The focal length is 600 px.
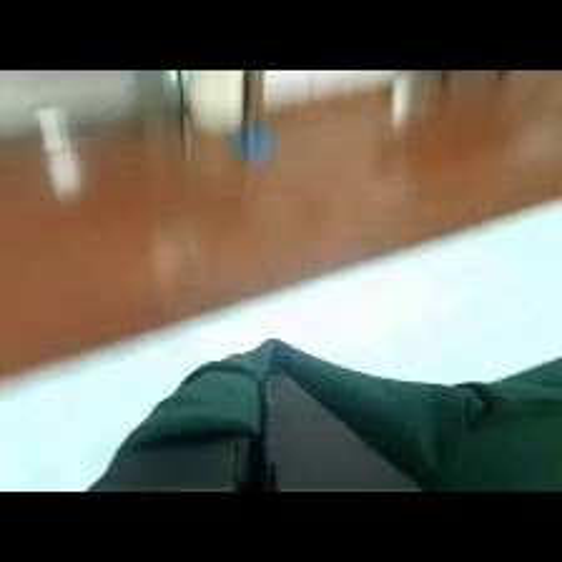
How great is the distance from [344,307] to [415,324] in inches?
4.57

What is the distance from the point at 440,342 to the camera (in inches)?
37.31

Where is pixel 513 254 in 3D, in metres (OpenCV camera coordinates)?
(0.469, -0.068, 1.126)

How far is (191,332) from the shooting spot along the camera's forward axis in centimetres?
93.1

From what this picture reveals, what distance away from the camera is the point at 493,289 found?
1.05 meters

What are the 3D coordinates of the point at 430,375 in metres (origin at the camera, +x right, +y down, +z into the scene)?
(0.250, 0.126, 0.896)

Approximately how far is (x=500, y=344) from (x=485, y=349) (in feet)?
0.10

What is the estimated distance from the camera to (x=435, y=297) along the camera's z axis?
1027mm

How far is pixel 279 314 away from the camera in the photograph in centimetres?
97.6

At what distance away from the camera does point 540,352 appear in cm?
94.1

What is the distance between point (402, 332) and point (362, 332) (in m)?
0.07

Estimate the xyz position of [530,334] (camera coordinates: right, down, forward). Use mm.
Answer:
(433, 71, 971)

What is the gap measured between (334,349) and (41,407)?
42.8 cm

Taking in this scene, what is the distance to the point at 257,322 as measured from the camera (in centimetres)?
96.0

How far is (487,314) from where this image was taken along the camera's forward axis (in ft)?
3.28

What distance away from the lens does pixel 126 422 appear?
0.80 metres

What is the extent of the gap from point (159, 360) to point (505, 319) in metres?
0.57

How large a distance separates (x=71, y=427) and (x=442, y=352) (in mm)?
554
